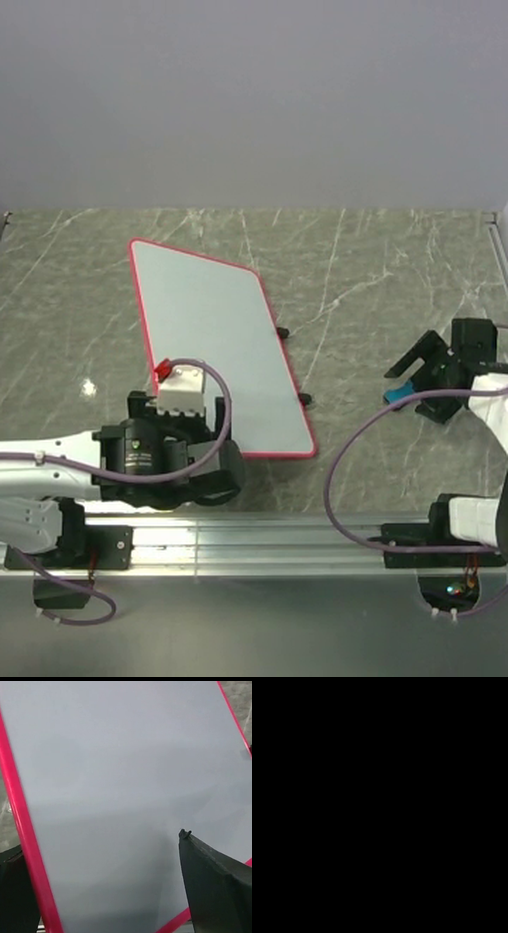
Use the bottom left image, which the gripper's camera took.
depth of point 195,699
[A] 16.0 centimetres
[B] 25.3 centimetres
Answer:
B
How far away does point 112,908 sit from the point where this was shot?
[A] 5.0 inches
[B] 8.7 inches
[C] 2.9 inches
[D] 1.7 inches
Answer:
A
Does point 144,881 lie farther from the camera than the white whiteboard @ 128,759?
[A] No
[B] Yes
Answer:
A
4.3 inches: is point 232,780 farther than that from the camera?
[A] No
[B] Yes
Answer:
B
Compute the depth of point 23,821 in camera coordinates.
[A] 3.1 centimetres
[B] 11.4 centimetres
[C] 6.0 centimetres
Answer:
B
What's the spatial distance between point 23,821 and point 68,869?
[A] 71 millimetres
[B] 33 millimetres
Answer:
B
